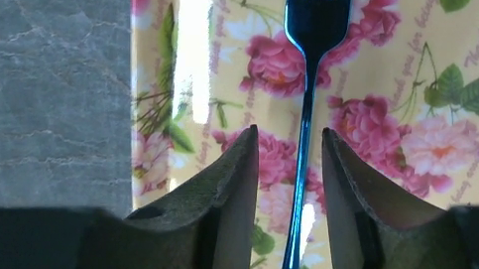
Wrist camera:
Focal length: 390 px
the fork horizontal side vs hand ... right
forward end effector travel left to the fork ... 3.1 cm
